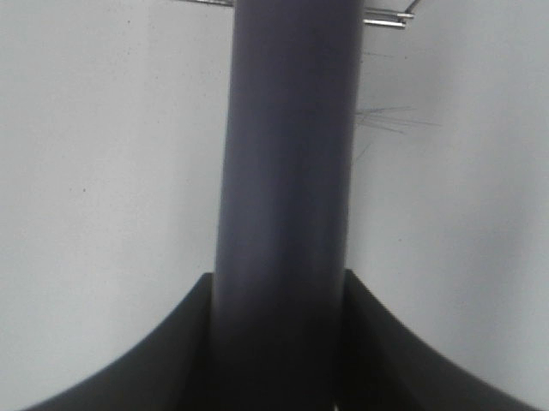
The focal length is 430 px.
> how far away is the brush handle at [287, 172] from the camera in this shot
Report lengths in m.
0.093 m
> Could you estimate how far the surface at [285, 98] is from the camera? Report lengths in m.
0.093 m
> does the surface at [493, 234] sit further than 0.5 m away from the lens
no
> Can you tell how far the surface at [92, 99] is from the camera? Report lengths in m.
0.208 m
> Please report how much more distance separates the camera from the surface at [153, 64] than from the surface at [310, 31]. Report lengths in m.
0.114 m
